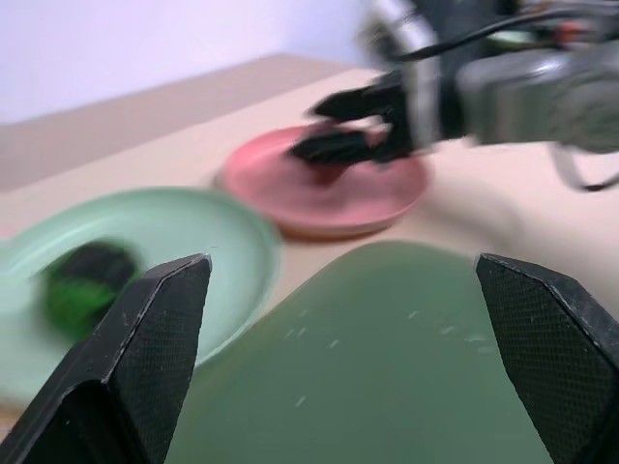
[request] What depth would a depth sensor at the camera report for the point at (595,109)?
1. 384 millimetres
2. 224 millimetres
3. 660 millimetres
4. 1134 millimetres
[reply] 2
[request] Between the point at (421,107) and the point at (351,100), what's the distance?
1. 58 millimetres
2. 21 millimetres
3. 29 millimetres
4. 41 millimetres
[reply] 1
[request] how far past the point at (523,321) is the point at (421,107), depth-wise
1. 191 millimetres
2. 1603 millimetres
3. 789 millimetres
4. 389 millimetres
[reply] 1
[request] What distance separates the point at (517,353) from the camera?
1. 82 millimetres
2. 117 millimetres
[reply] 1
